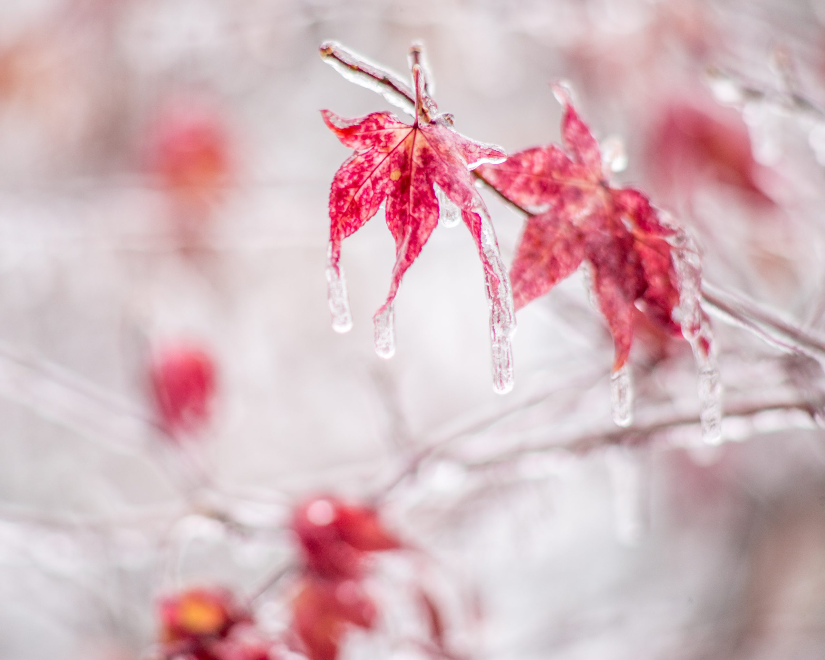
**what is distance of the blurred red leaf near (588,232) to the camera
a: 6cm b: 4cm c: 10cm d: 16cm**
d

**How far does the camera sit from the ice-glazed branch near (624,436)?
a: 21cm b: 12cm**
a

